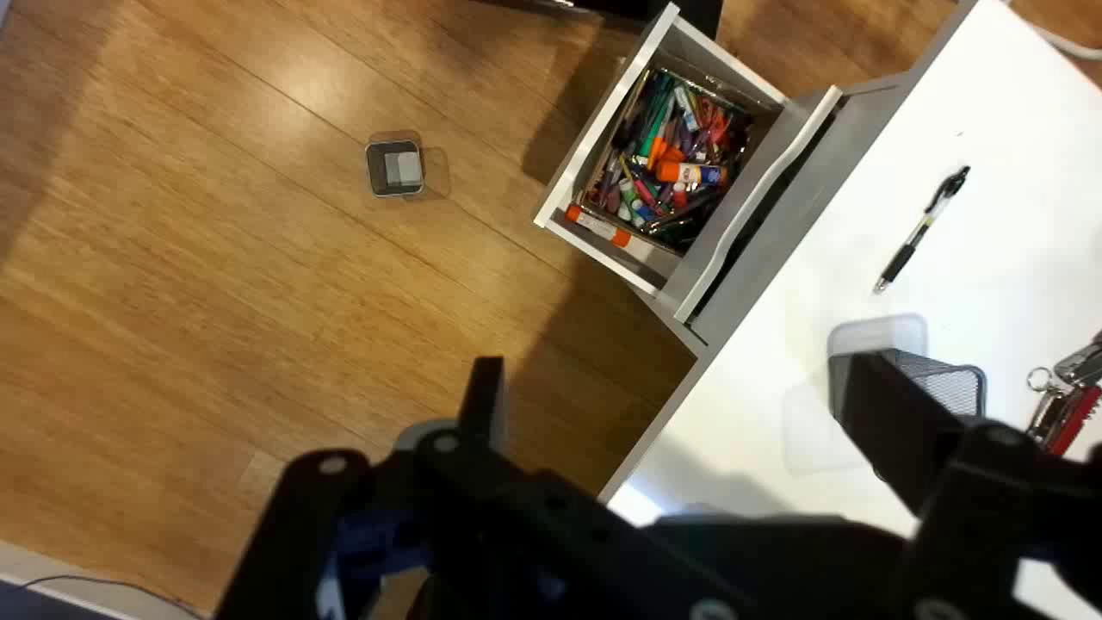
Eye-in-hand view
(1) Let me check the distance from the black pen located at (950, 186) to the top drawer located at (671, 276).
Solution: 33.7 cm
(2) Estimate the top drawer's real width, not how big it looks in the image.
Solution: 25.0 cm
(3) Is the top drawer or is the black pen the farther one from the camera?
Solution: the top drawer
